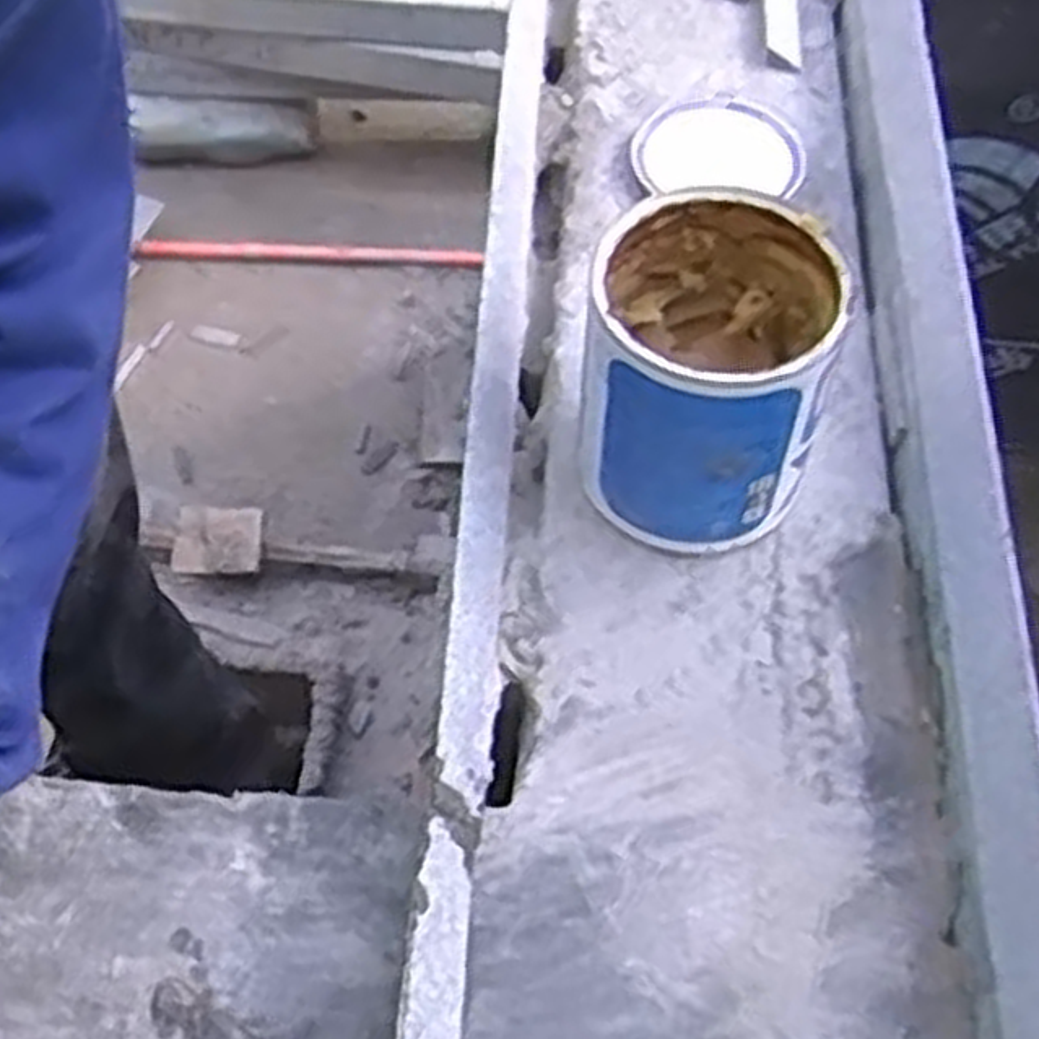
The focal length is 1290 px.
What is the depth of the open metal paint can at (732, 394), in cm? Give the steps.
Edges: (713, 189), (713, 555)
Actual span: about 15.3 cm
Span in the image = 555 - 189 = 366 px
Distance = focal length * actual span / span in the image = 1290 * 15.3 / 366 = 53.9 cm
